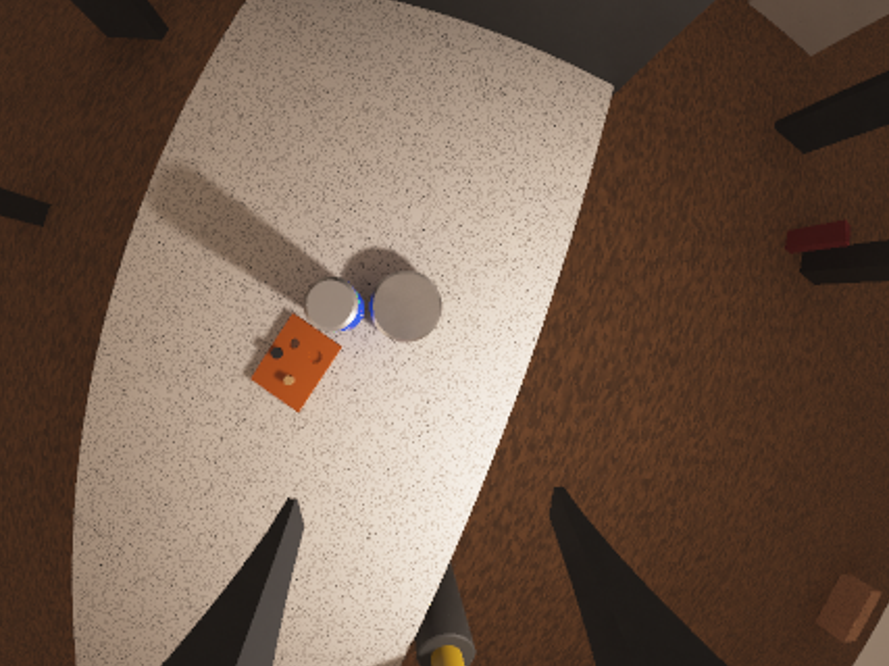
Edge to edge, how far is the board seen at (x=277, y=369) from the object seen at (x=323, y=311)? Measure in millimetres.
About 12 mm

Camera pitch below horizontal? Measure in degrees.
About 83 degrees

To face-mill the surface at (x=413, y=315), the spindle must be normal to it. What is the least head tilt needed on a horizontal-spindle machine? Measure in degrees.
About 90 degrees

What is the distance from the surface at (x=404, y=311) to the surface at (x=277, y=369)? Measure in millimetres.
About 173 mm

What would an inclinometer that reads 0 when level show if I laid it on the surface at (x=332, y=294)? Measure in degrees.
About 0 degrees

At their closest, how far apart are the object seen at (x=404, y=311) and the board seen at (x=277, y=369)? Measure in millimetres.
About 49 mm

